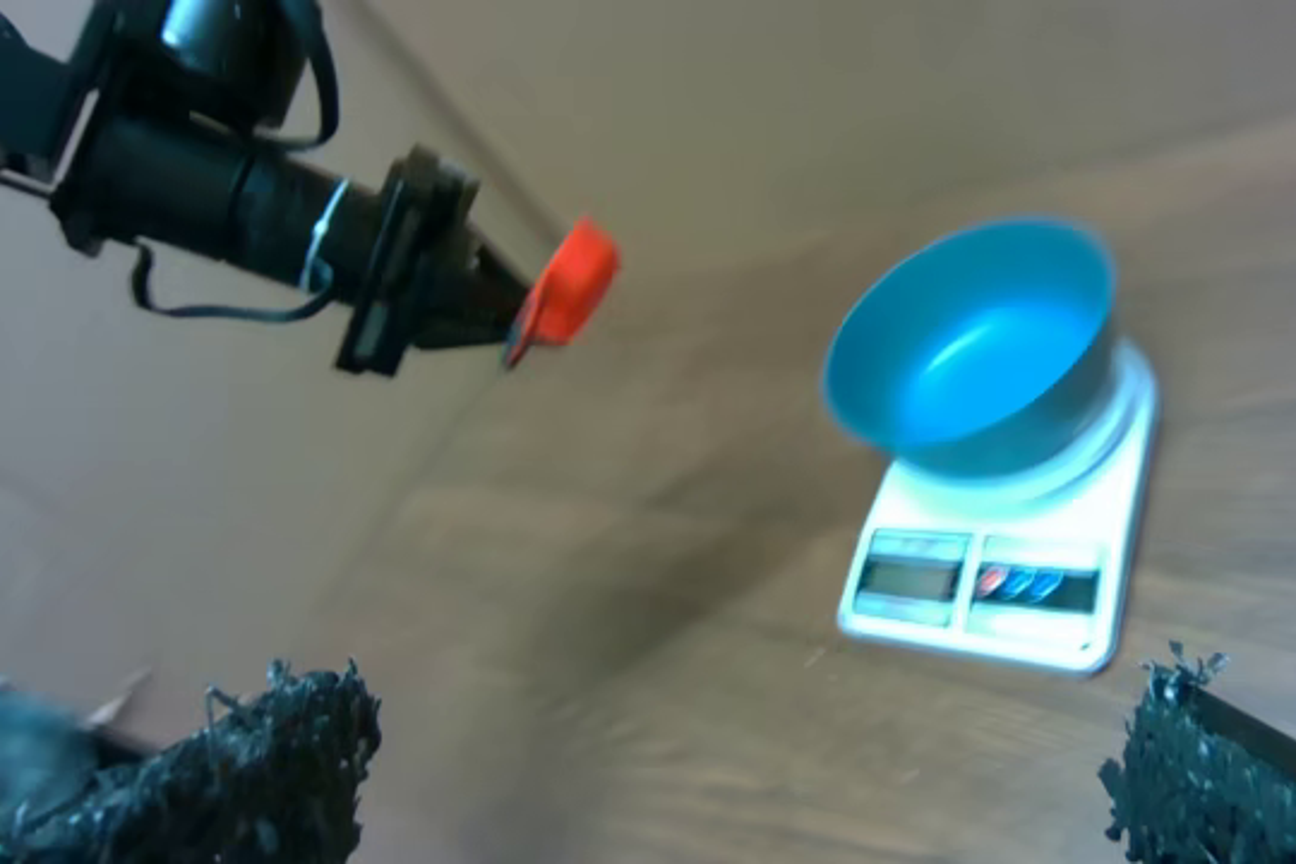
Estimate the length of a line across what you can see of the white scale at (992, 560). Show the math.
Real span ~ 15.1 cm
Edge pixels: (888, 470), (1136, 514)
Apparent span = sqrt((1136 - 888)**2 + (514 - 470)**2) = 252 px
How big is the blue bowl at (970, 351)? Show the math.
Real span ~ 16.5 cm
Edge pixels: (831, 348), (1112, 348)
Apparent span = 1112 - 831 = 281 px
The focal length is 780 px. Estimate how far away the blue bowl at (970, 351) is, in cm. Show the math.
Depth = focal length * real span / apparent span = 780 * 16.5 / 281 = 45.8 cm
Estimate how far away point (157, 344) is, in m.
0.78
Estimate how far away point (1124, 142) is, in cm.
61.2
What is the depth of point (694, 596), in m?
0.56
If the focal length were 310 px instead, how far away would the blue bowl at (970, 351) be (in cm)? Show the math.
Depth = focal length * real span / apparent span = 310 * 16.5 / 281 = 18.2 cm
